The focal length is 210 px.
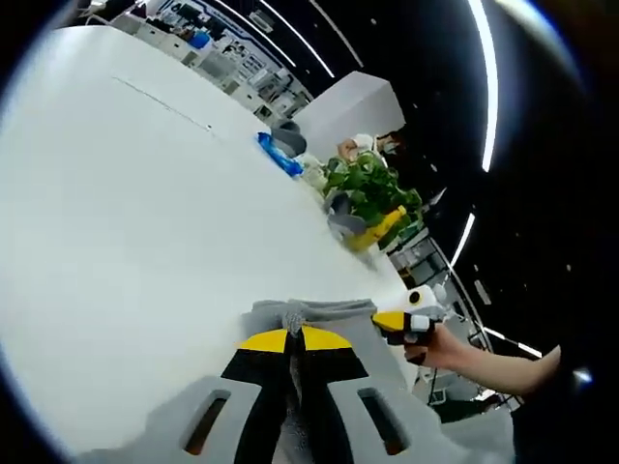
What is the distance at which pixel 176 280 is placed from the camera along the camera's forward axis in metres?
0.117

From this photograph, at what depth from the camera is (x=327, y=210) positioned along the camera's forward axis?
0.622 m

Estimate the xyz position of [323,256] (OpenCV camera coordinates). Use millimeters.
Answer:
(40, 40, 379)

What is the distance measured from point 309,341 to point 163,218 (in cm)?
14.0

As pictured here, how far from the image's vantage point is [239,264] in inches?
7.22

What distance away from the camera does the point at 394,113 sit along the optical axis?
2944 mm

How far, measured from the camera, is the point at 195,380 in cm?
8.2

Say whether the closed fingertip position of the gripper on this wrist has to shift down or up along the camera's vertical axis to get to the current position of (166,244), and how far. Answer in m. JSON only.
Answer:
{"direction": "up", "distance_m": 0.044}

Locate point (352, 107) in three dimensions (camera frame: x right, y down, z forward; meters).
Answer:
(0.806, -2.034, 2.741)

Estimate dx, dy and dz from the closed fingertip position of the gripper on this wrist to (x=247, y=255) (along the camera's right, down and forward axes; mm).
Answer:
(-53, -30, 76)

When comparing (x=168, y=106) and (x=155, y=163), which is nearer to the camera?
(x=155, y=163)

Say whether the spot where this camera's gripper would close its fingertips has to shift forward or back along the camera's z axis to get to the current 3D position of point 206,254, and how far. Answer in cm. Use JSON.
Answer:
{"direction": "forward", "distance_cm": 3.2}

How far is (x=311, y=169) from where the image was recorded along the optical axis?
699 millimetres

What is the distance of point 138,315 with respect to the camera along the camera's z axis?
8.0 cm

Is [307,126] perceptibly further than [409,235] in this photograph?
Yes

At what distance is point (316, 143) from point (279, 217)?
3097 mm

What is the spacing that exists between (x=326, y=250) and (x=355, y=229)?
18.2 centimetres

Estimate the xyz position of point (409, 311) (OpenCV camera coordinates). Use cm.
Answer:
(18.9, 13.4, 30.5)

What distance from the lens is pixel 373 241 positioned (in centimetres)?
62.1

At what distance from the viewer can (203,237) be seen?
16.5 cm

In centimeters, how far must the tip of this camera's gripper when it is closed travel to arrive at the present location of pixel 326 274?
21.7

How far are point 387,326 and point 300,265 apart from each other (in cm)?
14.8

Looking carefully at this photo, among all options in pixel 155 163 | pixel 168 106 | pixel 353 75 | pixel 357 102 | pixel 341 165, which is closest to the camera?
pixel 155 163

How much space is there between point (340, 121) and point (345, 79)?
1.269m

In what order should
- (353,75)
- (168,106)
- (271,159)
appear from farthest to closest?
(353,75) > (271,159) > (168,106)

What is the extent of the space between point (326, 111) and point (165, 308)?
3.683 m
